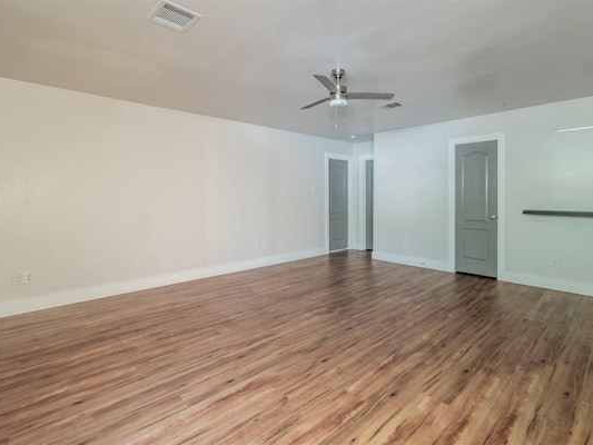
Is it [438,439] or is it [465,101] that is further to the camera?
[465,101]

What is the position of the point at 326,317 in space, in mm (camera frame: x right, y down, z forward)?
(348, 1074, 3600)

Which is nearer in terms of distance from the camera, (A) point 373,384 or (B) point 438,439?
(B) point 438,439

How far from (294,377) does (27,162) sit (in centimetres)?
402

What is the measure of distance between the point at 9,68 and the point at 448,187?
243 inches

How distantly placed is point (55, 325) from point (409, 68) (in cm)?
465

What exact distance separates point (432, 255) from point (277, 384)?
449 centimetres

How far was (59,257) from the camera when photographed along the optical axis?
4.24m

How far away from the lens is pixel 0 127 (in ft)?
12.7

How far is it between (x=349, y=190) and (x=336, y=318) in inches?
194

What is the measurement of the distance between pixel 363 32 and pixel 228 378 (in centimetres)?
290

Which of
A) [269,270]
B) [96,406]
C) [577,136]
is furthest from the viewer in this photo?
[269,270]

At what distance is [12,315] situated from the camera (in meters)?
3.93

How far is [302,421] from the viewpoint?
1.95 m

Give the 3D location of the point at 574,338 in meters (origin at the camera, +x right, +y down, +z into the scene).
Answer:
(2.69, 1.12, 2.93)

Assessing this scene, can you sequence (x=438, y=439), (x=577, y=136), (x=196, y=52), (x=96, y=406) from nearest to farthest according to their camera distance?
(x=438, y=439)
(x=96, y=406)
(x=196, y=52)
(x=577, y=136)

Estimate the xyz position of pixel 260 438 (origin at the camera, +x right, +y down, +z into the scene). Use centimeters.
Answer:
(-19, 122, 182)

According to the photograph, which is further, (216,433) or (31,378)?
(31,378)

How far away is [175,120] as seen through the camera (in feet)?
16.8

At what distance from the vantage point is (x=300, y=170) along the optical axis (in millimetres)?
6925

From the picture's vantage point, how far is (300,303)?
4.13 m

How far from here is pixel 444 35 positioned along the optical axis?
2.57m

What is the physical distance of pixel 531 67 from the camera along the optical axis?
317 centimetres
